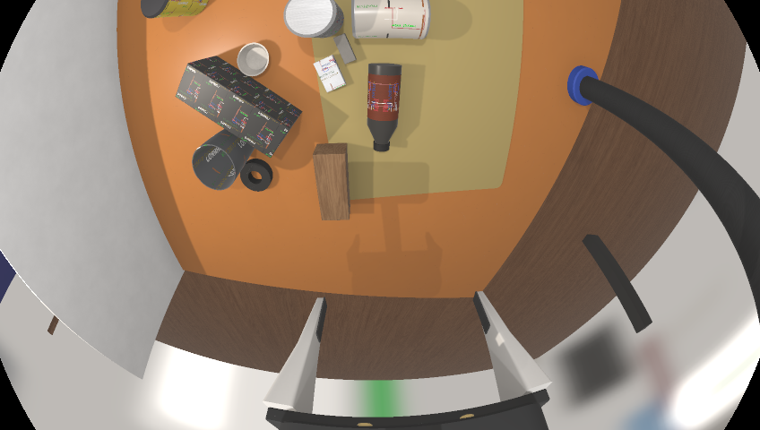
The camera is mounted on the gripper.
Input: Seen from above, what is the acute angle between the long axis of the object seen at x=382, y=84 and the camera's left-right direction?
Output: about 88 degrees
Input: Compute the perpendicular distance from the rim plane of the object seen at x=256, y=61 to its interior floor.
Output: about 1.8 centimeters
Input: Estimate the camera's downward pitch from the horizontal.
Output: about 50 degrees
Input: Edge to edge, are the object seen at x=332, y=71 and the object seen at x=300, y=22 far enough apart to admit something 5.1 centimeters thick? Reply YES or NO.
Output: NO
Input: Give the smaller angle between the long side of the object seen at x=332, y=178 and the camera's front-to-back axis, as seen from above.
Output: about 5 degrees
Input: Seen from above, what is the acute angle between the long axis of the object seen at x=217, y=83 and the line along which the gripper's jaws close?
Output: about 43 degrees
